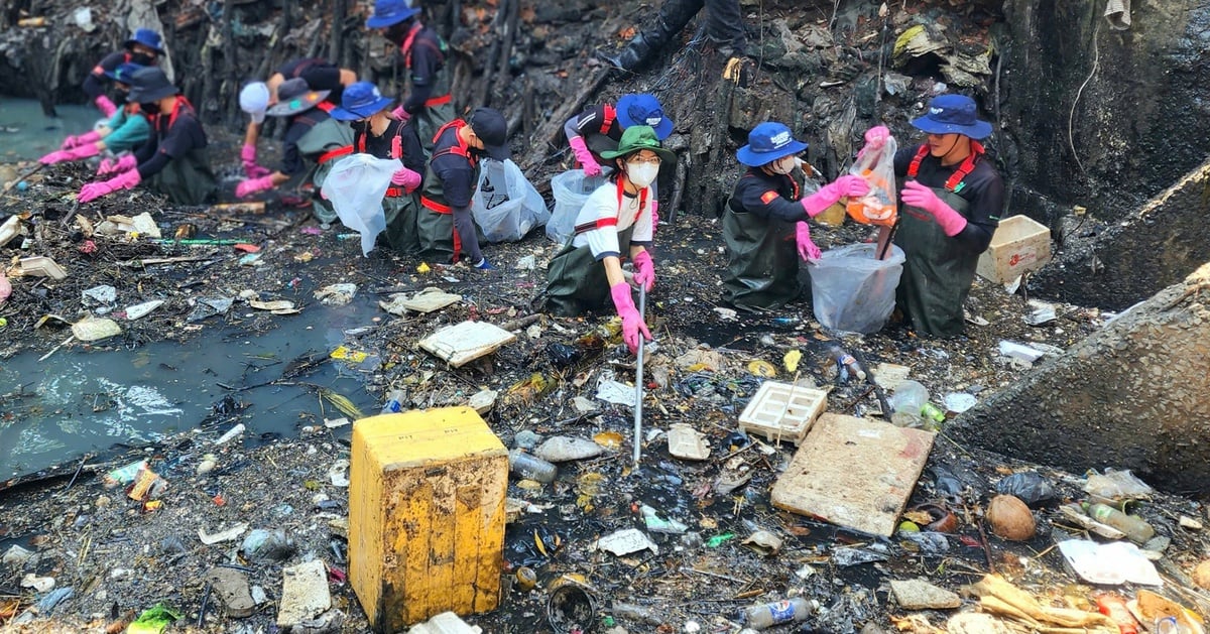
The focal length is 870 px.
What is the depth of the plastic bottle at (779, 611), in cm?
315.2
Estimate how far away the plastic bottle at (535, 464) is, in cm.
395.9
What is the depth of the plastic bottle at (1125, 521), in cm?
365.8
